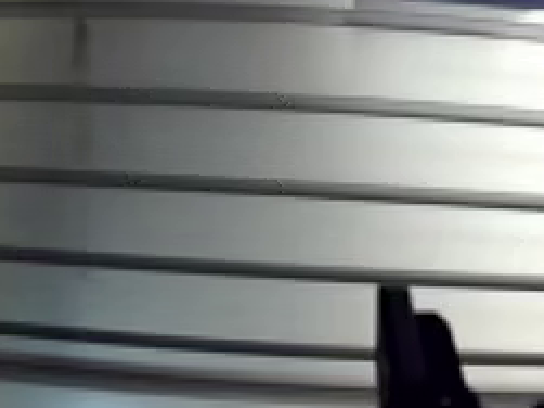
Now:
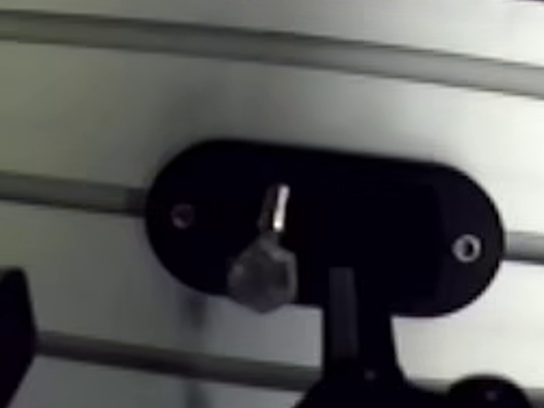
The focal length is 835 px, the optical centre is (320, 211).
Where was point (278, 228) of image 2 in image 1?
out of view
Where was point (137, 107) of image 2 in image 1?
out of view
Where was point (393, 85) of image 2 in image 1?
out of view
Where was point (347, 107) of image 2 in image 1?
out of view
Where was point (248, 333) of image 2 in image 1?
out of view
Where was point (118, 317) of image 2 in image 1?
out of view
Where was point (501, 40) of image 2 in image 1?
out of view
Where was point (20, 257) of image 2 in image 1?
out of view
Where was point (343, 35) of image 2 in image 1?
out of view
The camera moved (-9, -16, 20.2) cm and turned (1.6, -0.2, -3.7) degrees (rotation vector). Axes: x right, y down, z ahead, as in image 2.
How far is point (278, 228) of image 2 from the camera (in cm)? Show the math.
Match in image 1: out of view, so can't triangulate
Depth ≈ 22.5 cm
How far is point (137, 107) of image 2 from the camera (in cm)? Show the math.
Match in image 1: out of view, so can't triangulate
Depth ≈ 24.1 cm
